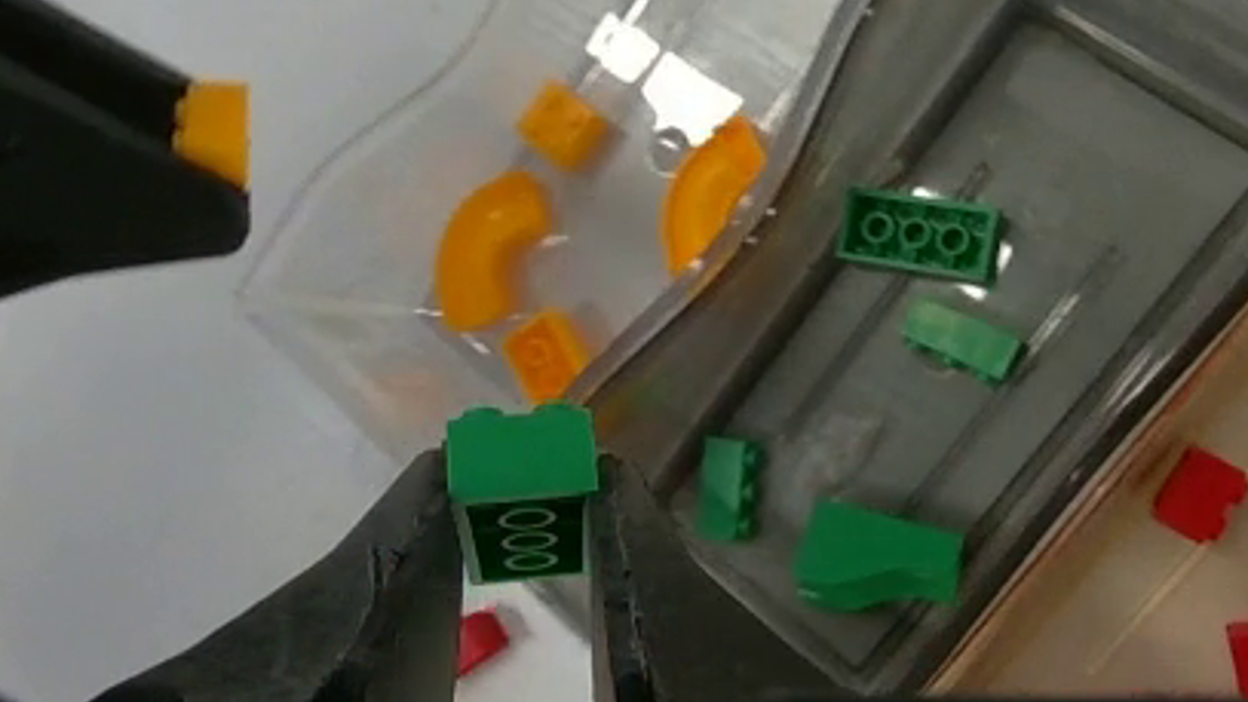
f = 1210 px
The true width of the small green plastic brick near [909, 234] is 16 millimeters.
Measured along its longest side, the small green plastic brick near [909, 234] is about 33 millimeters.
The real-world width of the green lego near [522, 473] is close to 15 millimeters.
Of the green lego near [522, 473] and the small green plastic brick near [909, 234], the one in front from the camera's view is the green lego.
